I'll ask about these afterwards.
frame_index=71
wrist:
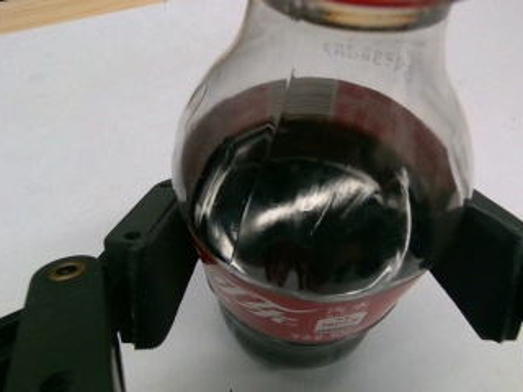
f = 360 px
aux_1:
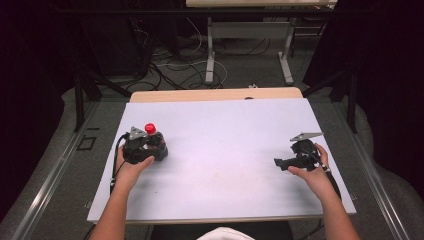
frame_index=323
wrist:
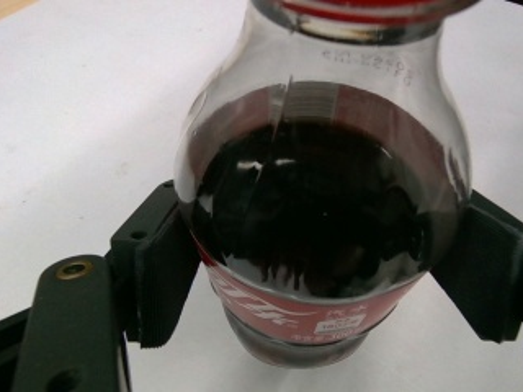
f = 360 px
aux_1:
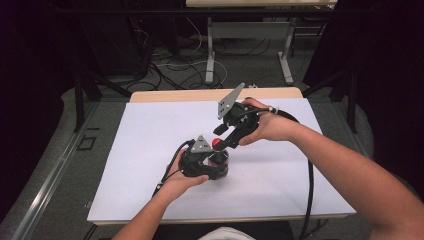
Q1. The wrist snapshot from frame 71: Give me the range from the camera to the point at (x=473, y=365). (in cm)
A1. 14.0 cm

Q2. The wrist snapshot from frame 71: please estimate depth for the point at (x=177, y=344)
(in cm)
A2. 14.9 cm

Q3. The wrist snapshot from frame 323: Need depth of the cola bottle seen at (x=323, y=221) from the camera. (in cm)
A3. 6.8 cm

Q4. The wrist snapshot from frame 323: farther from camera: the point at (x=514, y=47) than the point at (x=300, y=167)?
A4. yes

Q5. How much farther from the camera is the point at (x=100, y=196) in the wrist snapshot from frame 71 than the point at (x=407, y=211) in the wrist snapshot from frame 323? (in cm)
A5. 11.9 cm

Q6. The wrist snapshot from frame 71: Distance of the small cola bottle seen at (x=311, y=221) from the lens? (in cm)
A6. 6.9 cm

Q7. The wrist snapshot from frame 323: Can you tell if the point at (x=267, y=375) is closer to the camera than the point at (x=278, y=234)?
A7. no

